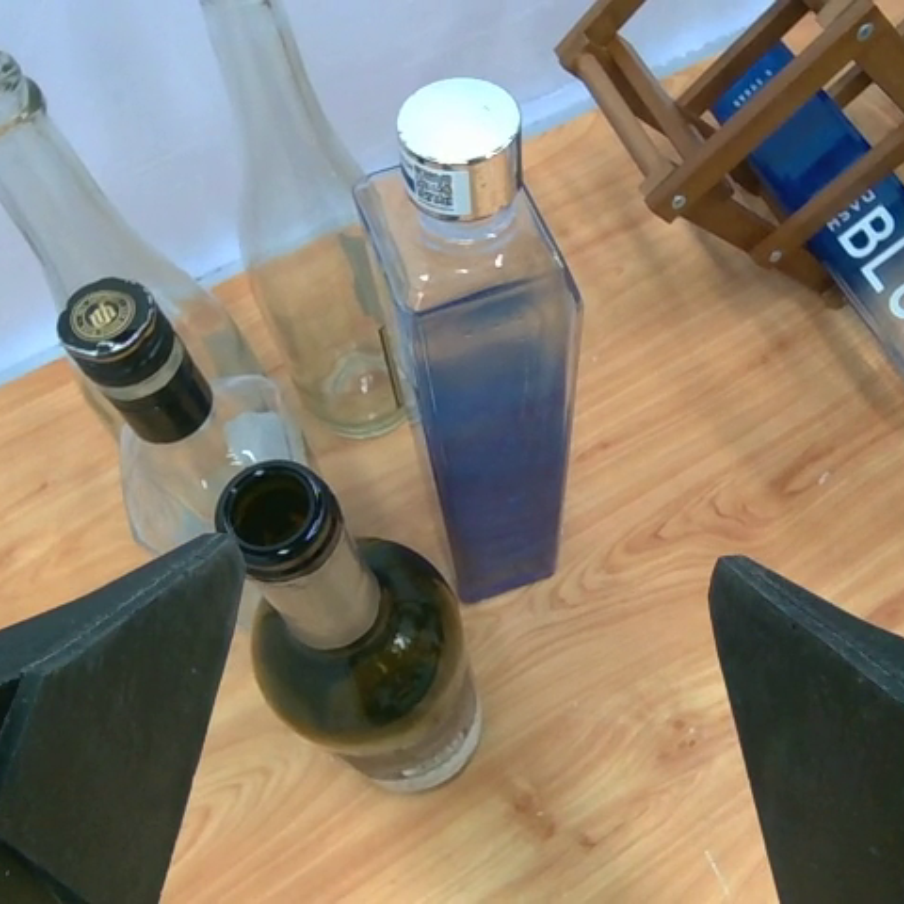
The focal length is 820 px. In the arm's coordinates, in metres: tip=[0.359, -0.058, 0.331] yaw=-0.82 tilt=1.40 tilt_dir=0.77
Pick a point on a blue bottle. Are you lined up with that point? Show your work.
Blue bottle: at (486, 321)
Going straight down, the gripper lands at: (525, 798)
Offset right in the image ≈ -0.003 m
Offset up in the image ≈ 0.102 m
Image right, in the arm's axes = (cos(yaw), sin(yaw)) = (cos(-0.82), sin(-0.82)) = (0.682, -0.731)
Image up, in the arm's axes = (-sin(yaw), cos(yaw)) = (0.731, 0.682)
Move = offset right × image right + offset up × image up = -0.003 × (0.682, -0.731) + 0.102 × (0.731, 0.682) = (0.073, 0.072) m
Goal = tip + move = (0.359, -0.058) + (0.073, 0.072) = (0.432, 0.014) m
Length of the move = √(0.073² + 0.072²) = 0.103 m
Lined up (within 0.02 m)? 0.103 ≥ 0.02, so no
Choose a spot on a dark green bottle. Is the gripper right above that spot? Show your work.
Dark green bottle: at (358, 650)
Going straight down, the gripper lands at: (525, 798)
Offset right in the image ≈ -0.044 m
Offset up in the image ≈ 0.014 m
Image right, in the arm's axes = (cos(yaw), sin(yaw)) = (cos(-0.82), sin(-0.82)) = (0.682, -0.731)
Image up, in the arm's axes = (-sin(yaw), cos(yaw)) = (0.731, 0.682)
Move = offset right × image right + offset up × image up = -0.044 × (0.682, -0.731) + 0.014 × (0.731, 0.682) = (-0.020, 0.042) m
Goal = tip + move = (0.359, -0.058) + (-0.020, 0.042) = (0.339, -0.016) m
Length of the move = √((-0.020)² + 0.042²) = 0.047 m
Lined up (within 0.02 m)? 0.047 ≥ 0.02, so no
